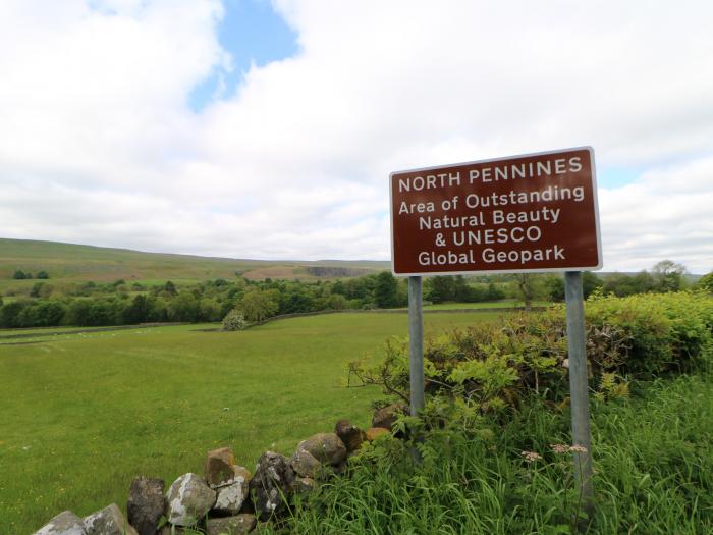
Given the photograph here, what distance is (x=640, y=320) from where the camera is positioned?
611 centimetres

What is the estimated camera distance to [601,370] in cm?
546

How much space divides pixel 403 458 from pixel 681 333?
601cm

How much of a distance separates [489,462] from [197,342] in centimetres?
3158

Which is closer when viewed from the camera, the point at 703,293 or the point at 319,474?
the point at 319,474

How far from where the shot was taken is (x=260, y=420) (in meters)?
9.62

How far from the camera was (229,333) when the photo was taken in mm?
43969

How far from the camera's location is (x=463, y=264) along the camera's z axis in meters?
3.73

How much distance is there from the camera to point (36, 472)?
6.83 meters

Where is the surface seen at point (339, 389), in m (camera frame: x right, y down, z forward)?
(-0.53, 3.87, 12.19)

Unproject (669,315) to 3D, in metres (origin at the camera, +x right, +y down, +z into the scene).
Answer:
(5.57, 0.85, 6.84)

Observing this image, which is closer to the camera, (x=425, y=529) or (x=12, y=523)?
(x=425, y=529)

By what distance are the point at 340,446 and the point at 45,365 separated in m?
25.8

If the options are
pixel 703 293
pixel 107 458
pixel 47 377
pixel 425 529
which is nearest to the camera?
pixel 425 529

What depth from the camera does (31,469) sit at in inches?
277

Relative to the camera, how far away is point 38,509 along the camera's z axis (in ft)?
17.0

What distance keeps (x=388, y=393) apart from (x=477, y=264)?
7.85 ft

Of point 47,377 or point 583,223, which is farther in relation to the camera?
point 47,377

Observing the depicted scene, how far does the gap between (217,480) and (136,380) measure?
1517cm

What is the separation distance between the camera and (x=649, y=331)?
600 centimetres

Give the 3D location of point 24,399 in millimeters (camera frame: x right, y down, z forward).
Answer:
(-11956, 4775, 13867)

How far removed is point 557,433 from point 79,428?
11.3m

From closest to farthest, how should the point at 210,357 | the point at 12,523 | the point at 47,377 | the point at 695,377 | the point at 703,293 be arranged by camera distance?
the point at 12,523, the point at 695,377, the point at 703,293, the point at 47,377, the point at 210,357
